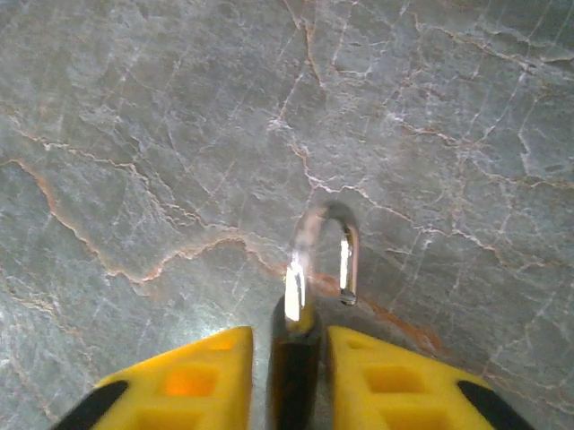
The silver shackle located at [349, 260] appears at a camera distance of 109 millimeters.
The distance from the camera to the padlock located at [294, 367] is 84 millimeters.
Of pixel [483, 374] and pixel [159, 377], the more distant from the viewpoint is pixel [483, 374].
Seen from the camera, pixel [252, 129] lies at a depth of 125 millimeters.
